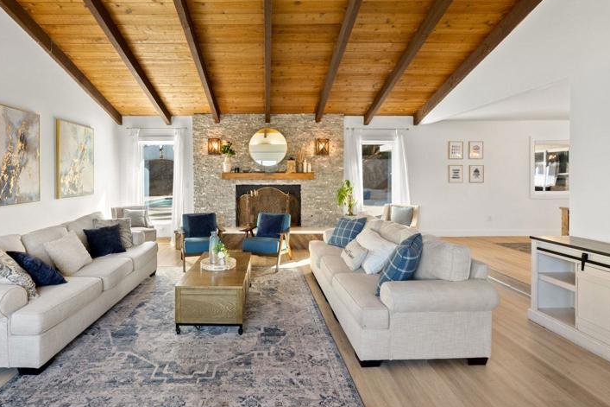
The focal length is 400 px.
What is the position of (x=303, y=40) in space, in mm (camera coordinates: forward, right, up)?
(5629, -42, 2352)

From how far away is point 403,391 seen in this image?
2.76 meters

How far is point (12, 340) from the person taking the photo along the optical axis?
269 cm

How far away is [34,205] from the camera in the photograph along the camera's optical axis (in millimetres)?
5084

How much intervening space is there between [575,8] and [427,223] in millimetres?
5541

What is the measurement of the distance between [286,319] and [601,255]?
8.68ft

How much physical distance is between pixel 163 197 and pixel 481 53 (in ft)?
22.0

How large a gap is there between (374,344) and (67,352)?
2.39 m

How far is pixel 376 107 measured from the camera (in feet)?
25.3

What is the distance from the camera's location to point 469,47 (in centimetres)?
589

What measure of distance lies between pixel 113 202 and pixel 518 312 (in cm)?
723

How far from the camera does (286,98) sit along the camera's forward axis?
7569mm

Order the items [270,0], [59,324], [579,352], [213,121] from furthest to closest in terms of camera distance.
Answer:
[213,121] > [270,0] > [579,352] > [59,324]

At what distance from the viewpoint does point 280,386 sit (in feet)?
8.90

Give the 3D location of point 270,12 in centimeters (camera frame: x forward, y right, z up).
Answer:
(462, -42, 228)

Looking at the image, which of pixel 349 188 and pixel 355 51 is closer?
pixel 355 51

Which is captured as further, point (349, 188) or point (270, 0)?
point (349, 188)

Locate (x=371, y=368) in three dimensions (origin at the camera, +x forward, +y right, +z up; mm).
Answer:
(3061, 475, -1211)

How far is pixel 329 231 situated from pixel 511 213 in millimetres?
5423

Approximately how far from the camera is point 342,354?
3.24 m

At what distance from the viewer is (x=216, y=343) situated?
333 centimetres

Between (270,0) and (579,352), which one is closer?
(579,352)

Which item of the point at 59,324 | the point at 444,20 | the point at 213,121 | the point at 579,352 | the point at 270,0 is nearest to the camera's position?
the point at 59,324
